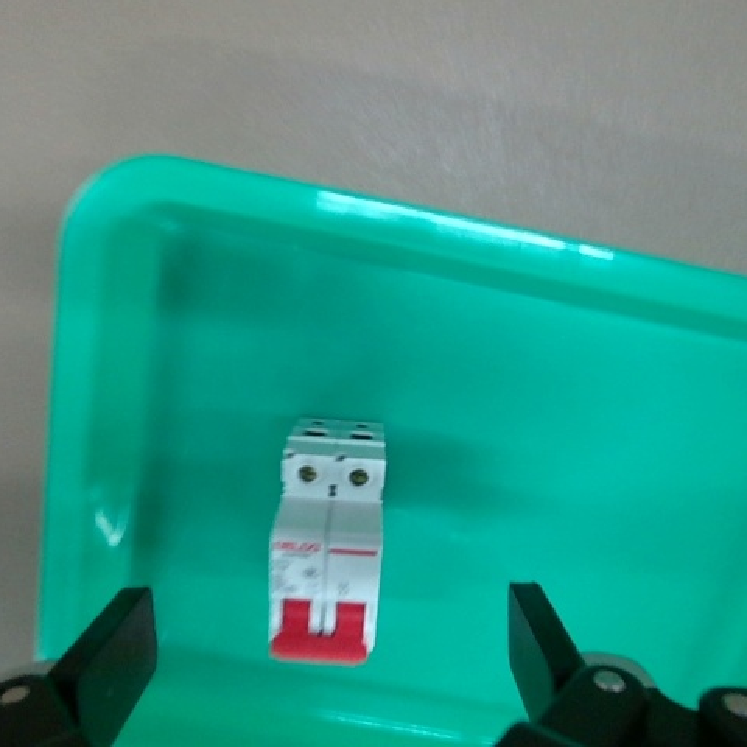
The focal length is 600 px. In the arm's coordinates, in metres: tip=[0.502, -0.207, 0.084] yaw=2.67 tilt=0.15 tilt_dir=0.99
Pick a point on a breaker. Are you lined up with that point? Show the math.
Breaker: pixel (327, 525)
Going straight down, the gripper lands at: (337, 539)
Gap right in the picture ≈ -0.003 m
Gap up in the picture ≈ 0.002 m
Picture right, in the arm's axes = (cos(yaw), sin(yaw)) = (cos(2.67), sin(2.67)) = (-0.891, 0.454)
Picture up, in the arm's axes = (-sin(yaw), cos(yaw)) = (-0.454, -0.891)
Move = gap right × picture right + gap up × picture up = -0.003 × (-0.891, 0.454) + 0.002 × (-0.454, -0.891) = (0.002, -0.003) m
Goal = tip + move = (0.502, -0.207) + (0.002, -0.003) = (0.504, -0.210) m
Distance to move = √(0.002² + (-0.003)²) = 0.004 m
Lined up (within 0.02 m)? 0.004 < 0.02, so yes
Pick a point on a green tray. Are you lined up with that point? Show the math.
Green tray: pixel (627, 431)
Going straight down, the gripper lands at: (337, 539)
Gap right in the picture ≈ 0.116 m
Gap up in the picture ≈ 0.012 m
Picture right, in the arm's axes = (cos(yaw), sin(yaw)) = (cos(2.67), sin(2.67)) = (-0.891, 0.454)
Picture up, in the arm's axes = (-sin(yaw), cos(yaw)) = (-0.454, -0.891)
Move = gap right × picture right + gap up × picture up = 0.116 × (-0.891, 0.454) + 0.012 × (-0.454, -0.891) = (-0.109, 0.042) m
Goal = tip + move = (0.502, -0.207) + (-0.109, 0.042) = (0.393, -0.165) m
Distance to move = √((-0.109)² + 0.042²) = 0.117 m
Lined up (within 0.02 m)? 0.117 ≥ 0.02, so no
